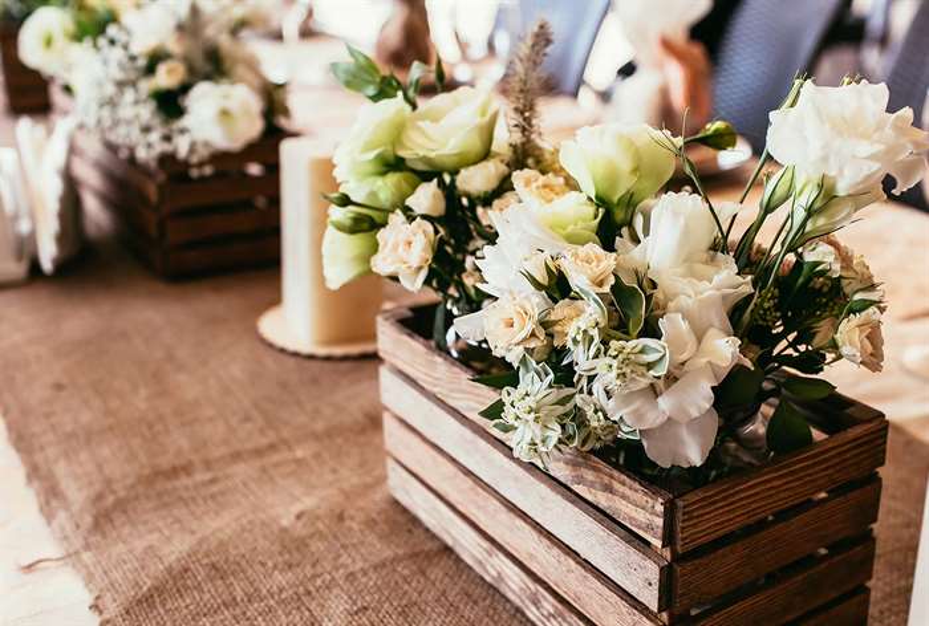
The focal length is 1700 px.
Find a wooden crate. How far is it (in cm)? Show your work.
Pixel: (186, 206)
Edge pixels: (77, 185), (279, 224)
Size in pixels = √((279 - 77)² + (224 - 185)²) = 206 px
Actual size ≈ 19.5 cm
Depth = focal length × actual size / size in pixels = 1700 × 19.5 / 206 = 160.9 cm
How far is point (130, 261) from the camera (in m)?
1.65
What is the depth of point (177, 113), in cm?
158.0
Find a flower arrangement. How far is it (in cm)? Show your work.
Pixel: (627, 261)
Edge pixels: (335, 214), (881, 309)
Size in pixels = √((881 - 335)² + (309 - 214)²) = 554 px
Actual size ≈ 27.6 cm
Depth = focal length × actual size / size in pixels = 1700 × 27.6 / 554 = 84.7 cm
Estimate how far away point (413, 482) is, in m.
1.06
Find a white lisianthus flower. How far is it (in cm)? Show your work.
Pixel: (681, 395)
Edge pixels: (656, 462), (709, 329)
Size in pixels = √((709 - 656)² + (462 - 329)²) = 143 px
Actual size ≈ 6.8 cm
Depth = focal length × actual size / size in pixels = 1700 × 6.8 / 143 = 80.8 cm
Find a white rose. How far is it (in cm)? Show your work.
Pixel: (619, 165)
Edge pixels: (560, 157), (673, 171)
Size in pixels = √((673 - 560)² + (171 - 157)²) = 114 px
Actual size ≈ 5.7 cm
Depth = focal length × actual size / size in pixels = 1700 × 5.7 / 114 = 85.0 cm
